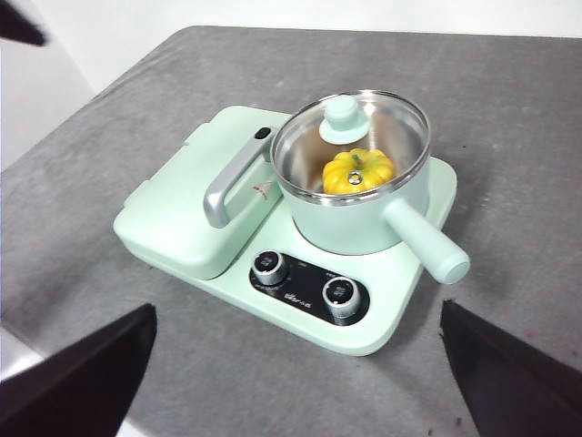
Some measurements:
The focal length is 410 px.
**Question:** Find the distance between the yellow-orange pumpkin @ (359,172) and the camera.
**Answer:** About 36.5 cm

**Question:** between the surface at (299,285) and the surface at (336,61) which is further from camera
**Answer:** The surface at (336,61)

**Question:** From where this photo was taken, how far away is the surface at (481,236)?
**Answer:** About 46.3 cm

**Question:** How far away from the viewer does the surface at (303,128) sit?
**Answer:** About 44.2 cm

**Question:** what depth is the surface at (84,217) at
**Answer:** About 65.3 cm

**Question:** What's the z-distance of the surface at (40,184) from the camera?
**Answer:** About 74.0 cm

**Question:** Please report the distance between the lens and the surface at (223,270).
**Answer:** About 44.4 cm

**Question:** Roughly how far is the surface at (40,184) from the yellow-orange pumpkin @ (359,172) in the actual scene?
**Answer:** About 64.0 cm

